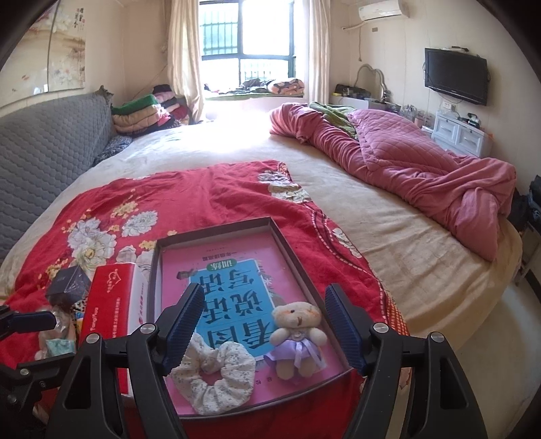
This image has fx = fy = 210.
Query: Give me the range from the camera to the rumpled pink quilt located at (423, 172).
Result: around 50.7 cm
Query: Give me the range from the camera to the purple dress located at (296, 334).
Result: around 21.5 cm
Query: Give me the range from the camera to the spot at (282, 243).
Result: around 36.2 cm
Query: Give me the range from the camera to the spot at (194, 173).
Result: around 66.3 cm
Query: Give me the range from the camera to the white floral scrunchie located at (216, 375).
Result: around 18.9 cm
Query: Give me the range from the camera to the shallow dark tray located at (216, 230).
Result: around 38.3 cm
